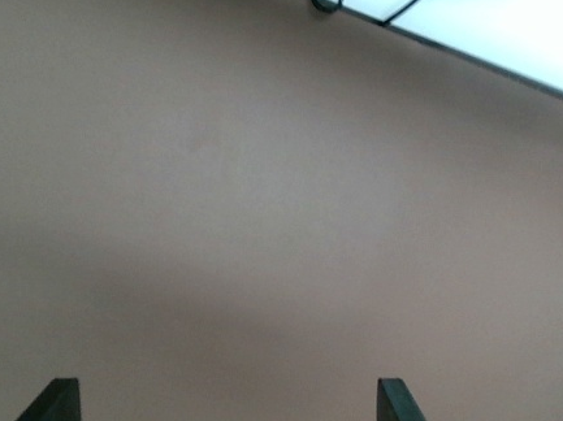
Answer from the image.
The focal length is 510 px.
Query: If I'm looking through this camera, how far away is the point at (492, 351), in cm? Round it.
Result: 58 centimetres
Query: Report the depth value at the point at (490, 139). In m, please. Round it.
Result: 0.57 metres
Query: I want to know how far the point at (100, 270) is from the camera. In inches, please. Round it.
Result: 21 inches
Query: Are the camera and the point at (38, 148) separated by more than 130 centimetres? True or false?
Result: false
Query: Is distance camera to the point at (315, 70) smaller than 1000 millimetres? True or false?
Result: true
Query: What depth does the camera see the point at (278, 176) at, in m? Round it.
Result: 0.55 metres
